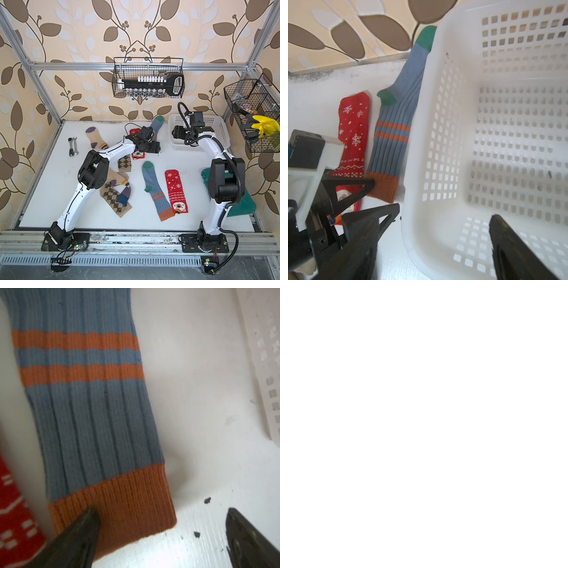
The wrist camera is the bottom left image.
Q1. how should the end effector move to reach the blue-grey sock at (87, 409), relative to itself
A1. 45 millimetres to the left, 54 millimetres up, 28 millimetres forward

